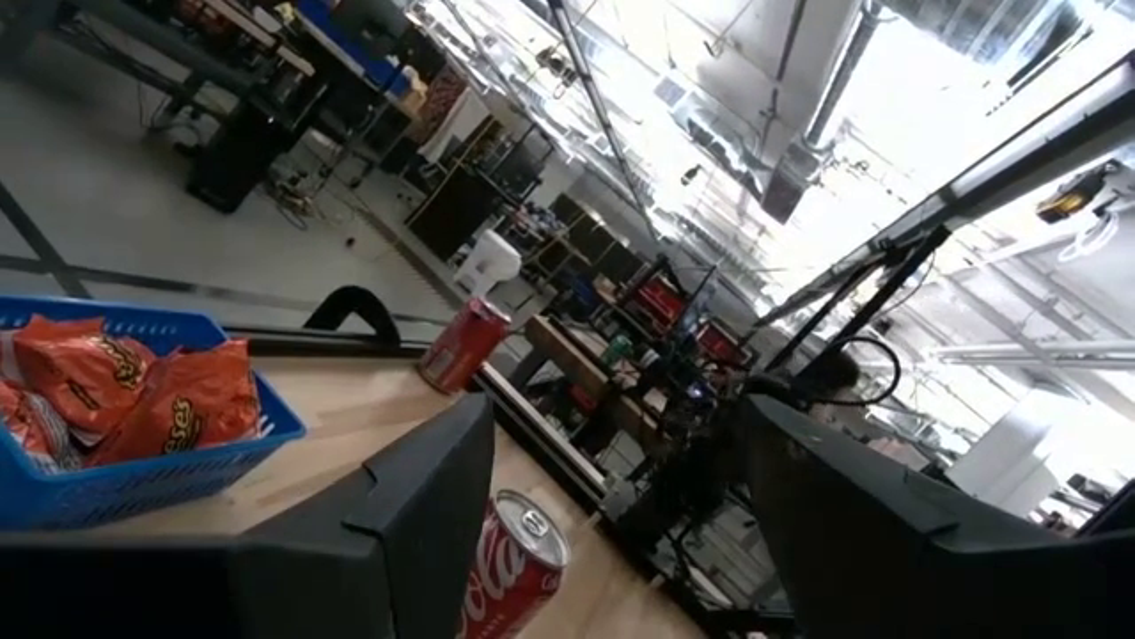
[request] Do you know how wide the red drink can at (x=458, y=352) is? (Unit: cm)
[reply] 6cm.
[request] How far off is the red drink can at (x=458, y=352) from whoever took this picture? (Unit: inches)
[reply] 28in.
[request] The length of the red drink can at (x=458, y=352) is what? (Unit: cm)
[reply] 12cm.
